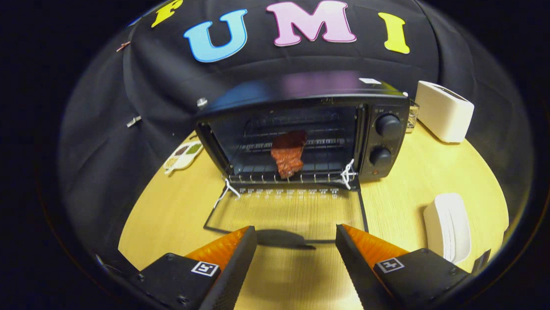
I'd like to know the width of the food near column 288, row 154. Reply in plain English. Answer: I'd put it at 5.3 centimeters.
Distance between the toaster oven near column 303, row 131 and the small divided dish near column 183, row 156 please
Reply in plain English. Answer: Roughly 42.8 centimeters in a straight line.
